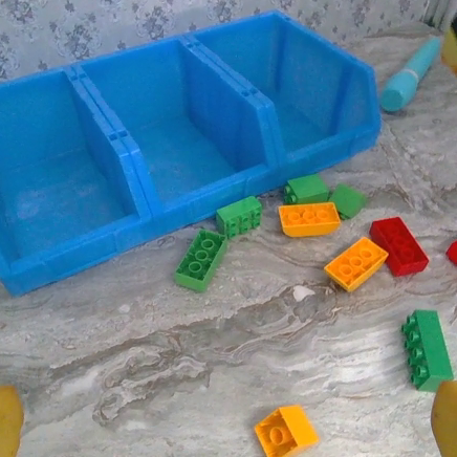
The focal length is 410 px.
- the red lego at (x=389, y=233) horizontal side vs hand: Right.
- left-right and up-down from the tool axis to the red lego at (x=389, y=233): 0.176 m right, 0.098 m down.
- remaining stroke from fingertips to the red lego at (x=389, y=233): 0.336 m.
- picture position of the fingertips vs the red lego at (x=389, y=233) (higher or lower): Lower.
